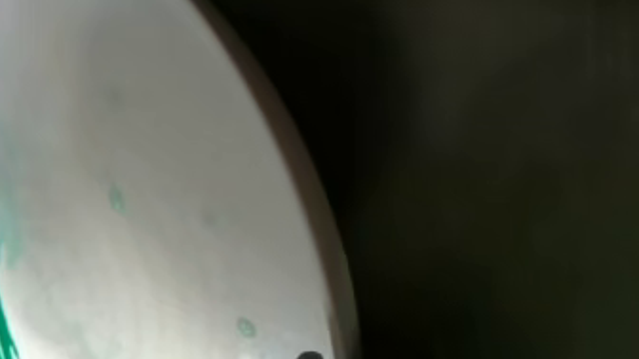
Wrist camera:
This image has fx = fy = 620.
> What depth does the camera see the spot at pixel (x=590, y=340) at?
9.5 centimetres
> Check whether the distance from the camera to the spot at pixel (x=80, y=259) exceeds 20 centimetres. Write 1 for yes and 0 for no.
0
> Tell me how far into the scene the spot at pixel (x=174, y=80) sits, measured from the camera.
11.6 centimetres
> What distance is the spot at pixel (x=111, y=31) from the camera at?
12.3 centimetres
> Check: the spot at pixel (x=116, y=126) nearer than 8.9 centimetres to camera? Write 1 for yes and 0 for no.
0
